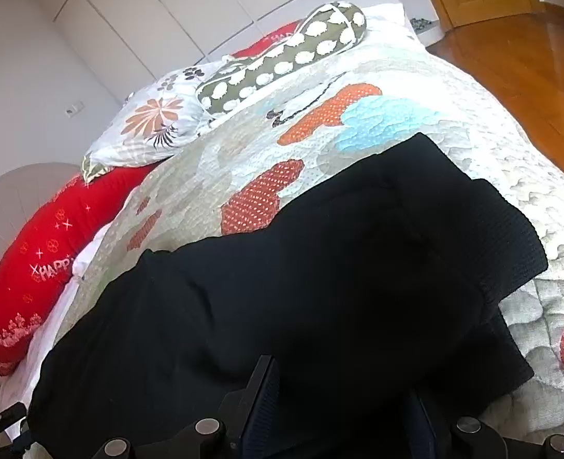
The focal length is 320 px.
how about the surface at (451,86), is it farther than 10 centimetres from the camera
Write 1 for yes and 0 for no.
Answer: 1
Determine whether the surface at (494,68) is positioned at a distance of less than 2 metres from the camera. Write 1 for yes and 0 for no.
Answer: 1
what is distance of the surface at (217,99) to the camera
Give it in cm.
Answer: About 70.4 centimetres from the camera.
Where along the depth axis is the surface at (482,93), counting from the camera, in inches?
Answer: 12.9 inches or so.
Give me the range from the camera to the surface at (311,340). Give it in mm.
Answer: About 122 millimetres from the camera.
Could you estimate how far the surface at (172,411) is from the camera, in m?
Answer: It's roughly 0.156 metres from the lens.
